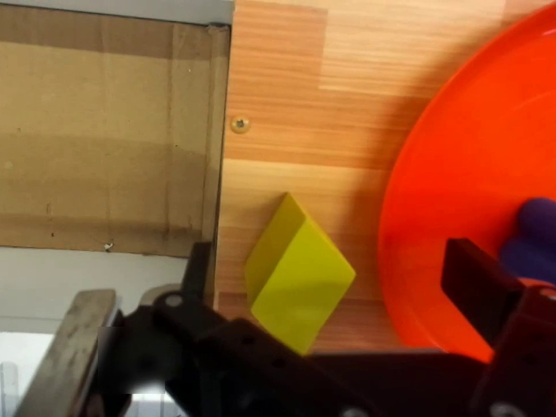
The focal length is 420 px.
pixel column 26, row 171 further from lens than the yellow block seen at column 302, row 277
yep
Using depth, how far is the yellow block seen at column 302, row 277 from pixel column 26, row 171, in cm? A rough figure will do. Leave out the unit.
20
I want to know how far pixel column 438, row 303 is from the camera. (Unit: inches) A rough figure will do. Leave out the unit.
8
